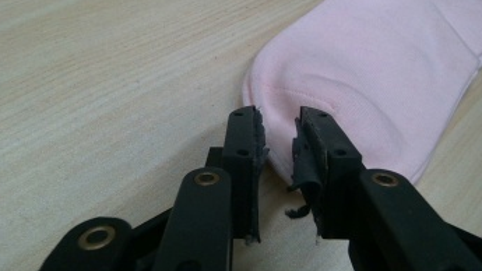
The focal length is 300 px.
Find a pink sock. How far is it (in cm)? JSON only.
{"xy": [380, 57], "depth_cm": 14.7}
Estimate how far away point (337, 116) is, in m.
0.112
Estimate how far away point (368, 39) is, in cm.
15.2
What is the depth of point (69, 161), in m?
0.103
